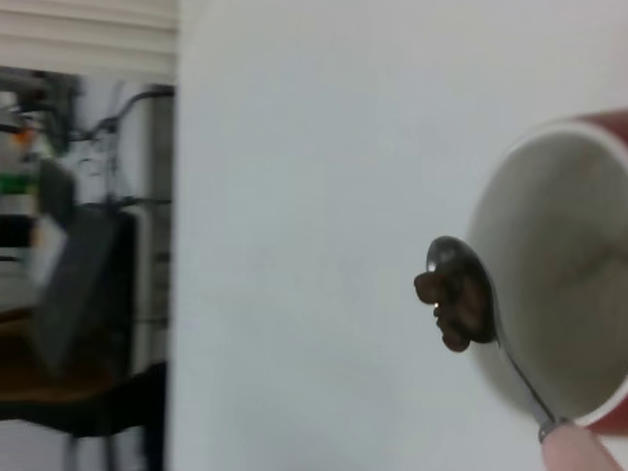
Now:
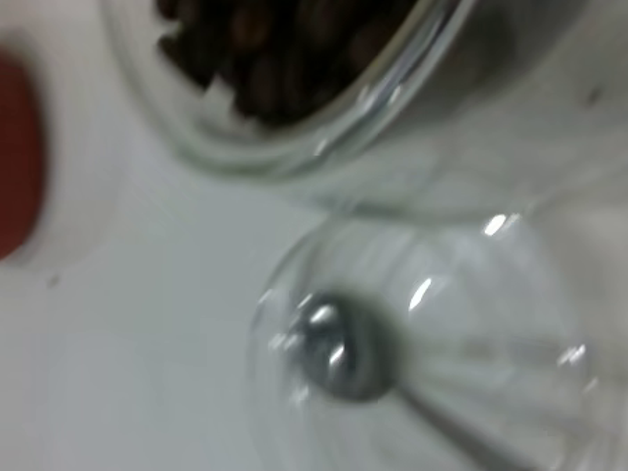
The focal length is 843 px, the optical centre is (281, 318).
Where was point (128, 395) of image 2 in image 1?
out of view
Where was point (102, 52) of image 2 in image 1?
out of view
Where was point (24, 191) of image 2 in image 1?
out of view
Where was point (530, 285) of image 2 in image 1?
out of view
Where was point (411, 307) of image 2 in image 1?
out of view
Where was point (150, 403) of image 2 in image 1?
out of view
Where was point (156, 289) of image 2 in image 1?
out of view
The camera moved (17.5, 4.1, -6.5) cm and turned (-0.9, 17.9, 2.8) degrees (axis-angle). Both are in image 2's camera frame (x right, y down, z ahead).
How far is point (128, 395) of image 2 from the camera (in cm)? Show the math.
In image 1: out of view, so can't triangulate
Depth ≈ 30.5 cm
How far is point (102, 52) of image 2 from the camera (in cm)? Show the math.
In image 1: out of view, so can't triangulate
Depth ≈ 29.8 cm
